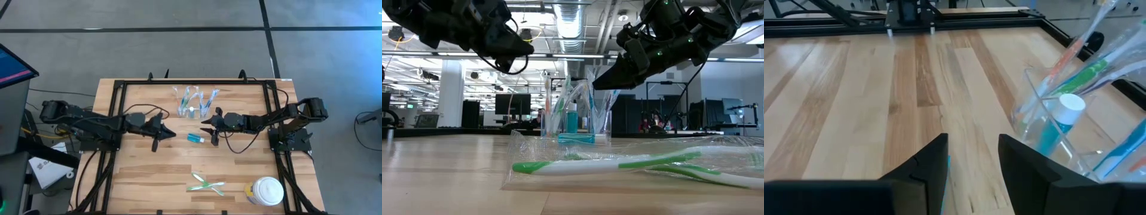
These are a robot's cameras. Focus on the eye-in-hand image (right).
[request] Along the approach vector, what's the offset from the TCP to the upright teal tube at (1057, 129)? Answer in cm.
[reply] 6.8
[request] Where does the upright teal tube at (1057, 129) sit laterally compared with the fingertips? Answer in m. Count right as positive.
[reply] 0.086
